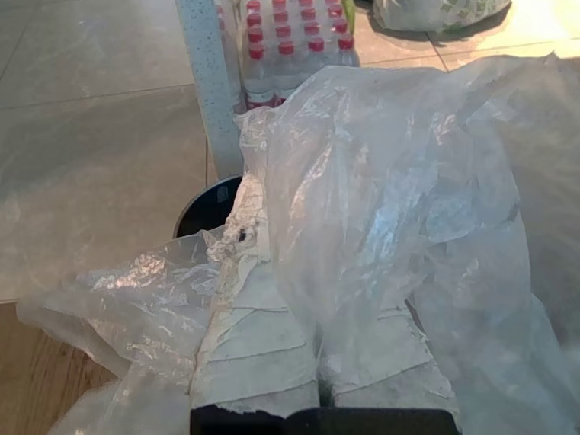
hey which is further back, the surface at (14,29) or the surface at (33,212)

surface at (14,29)

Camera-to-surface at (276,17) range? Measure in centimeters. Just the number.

112

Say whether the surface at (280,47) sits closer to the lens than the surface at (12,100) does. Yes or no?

Yes.

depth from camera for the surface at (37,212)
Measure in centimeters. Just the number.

102

